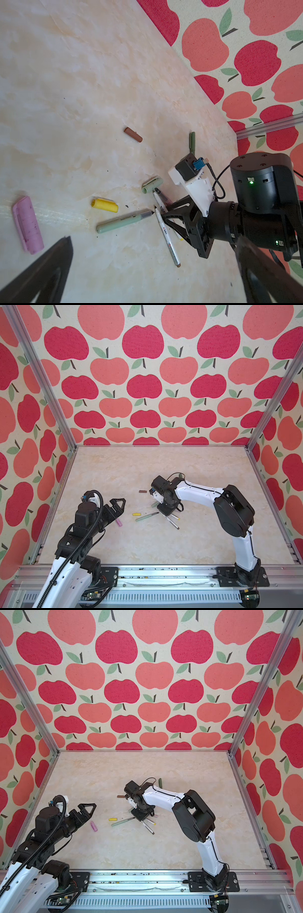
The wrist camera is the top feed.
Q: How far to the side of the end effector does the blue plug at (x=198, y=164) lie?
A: 7.9 cm to the right, roughly.
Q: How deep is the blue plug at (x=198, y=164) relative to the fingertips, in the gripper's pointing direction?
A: I'd say 18.4 cm.
